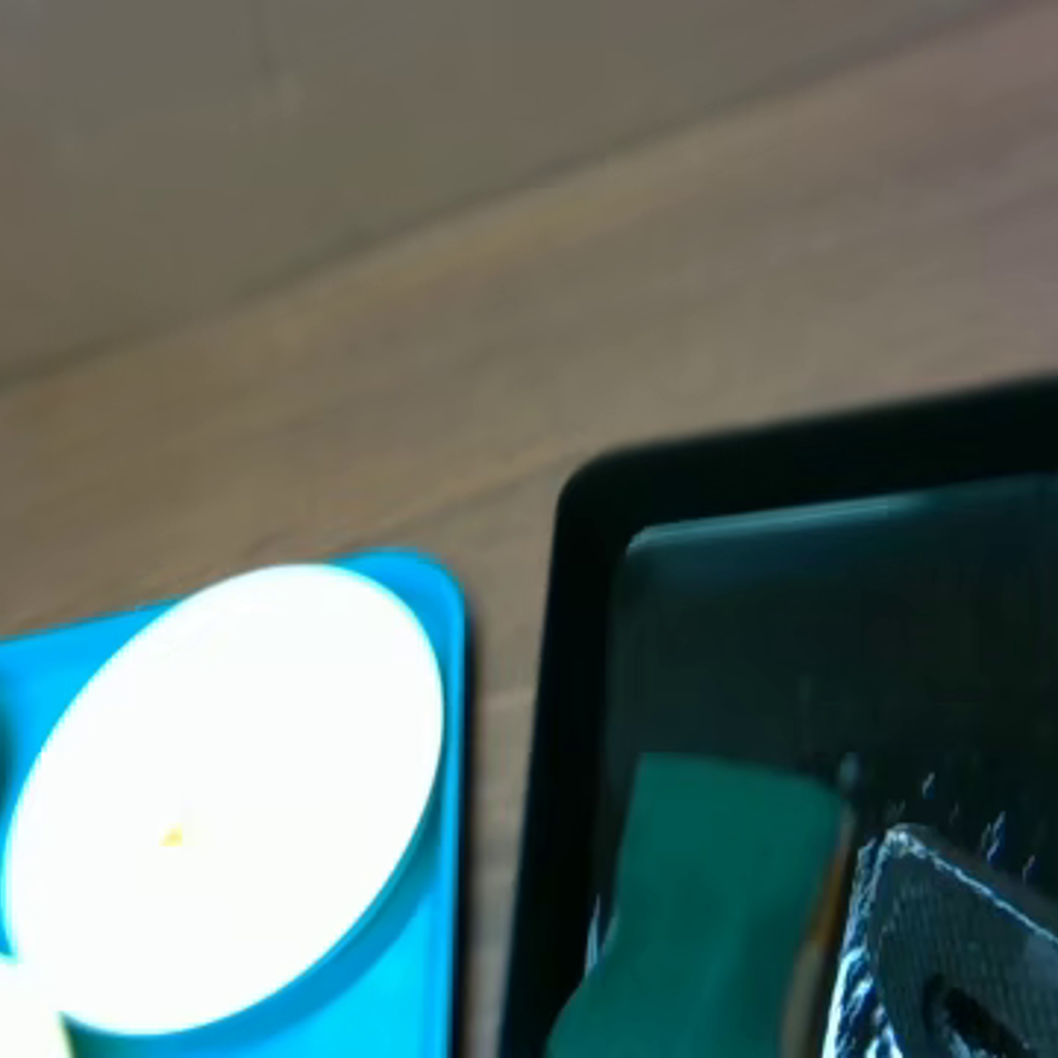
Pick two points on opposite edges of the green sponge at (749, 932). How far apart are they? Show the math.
Physical span ≈ 5.3 cm
Edges: (615, 903), (828, 949)
Span in pixels = sqrt((828 - 615)^2 + (949 - 903)^2) = 218 px
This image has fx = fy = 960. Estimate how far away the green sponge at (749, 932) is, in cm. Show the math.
Depth = focal length * physical span / span in pixels = 960 * 5.3 / 218 = 23.3 cm
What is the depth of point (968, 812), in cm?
26.0
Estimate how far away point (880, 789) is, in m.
0.274
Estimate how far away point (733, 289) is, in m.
0.456
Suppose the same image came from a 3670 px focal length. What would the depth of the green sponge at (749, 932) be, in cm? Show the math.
Depth = focal length * physical span / span in pixels = 3670 * 5.3 / 218 = 89.2 cm
